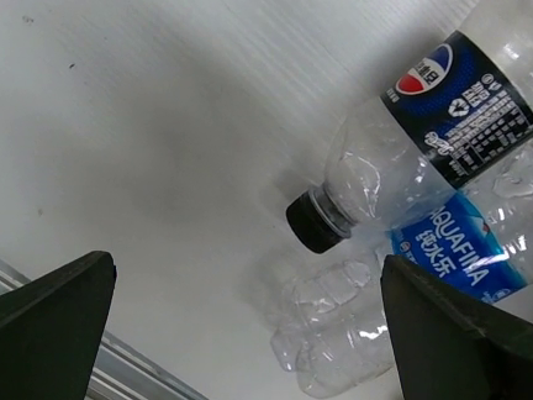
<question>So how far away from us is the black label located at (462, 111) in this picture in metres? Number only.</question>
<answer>0.186</answer>
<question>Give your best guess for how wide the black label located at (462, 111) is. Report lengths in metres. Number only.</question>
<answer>0.040</answer>
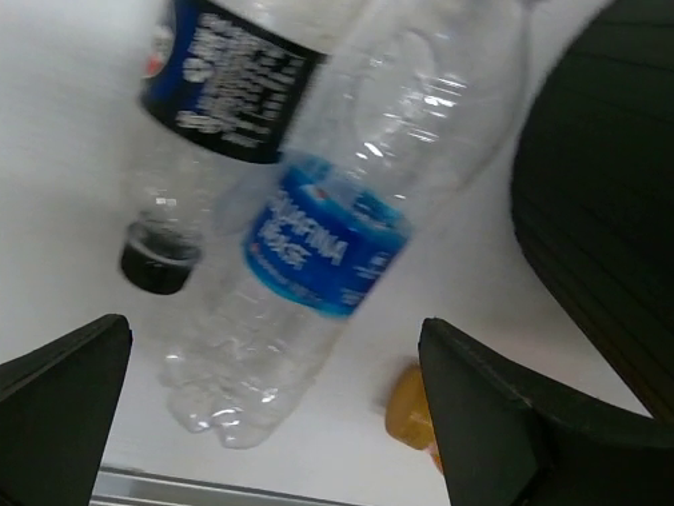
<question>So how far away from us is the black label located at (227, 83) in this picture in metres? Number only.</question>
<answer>0.157</answer>
